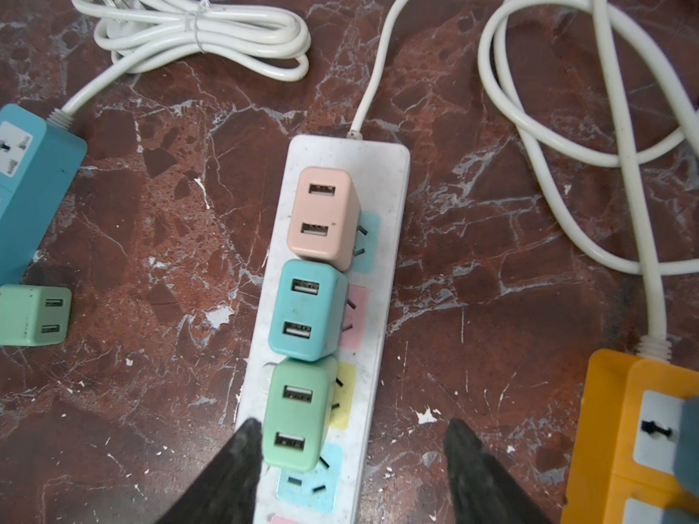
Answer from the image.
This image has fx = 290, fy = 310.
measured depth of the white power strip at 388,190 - 7.0 inches
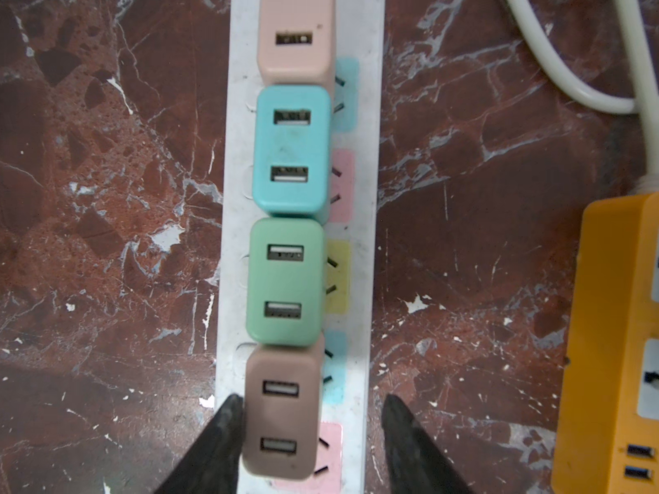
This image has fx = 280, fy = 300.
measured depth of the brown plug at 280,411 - 3.6 inches
